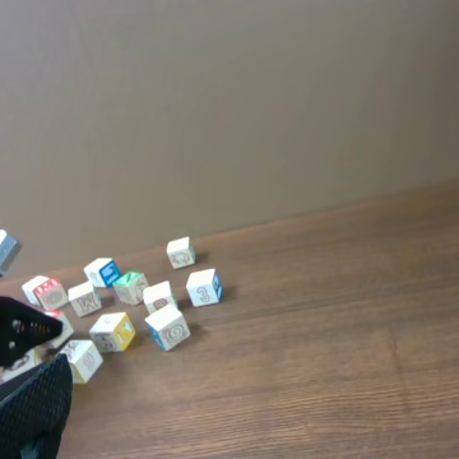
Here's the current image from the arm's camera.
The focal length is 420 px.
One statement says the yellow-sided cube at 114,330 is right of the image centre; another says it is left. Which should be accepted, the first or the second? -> the second
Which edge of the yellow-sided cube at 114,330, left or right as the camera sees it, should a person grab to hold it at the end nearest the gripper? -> right
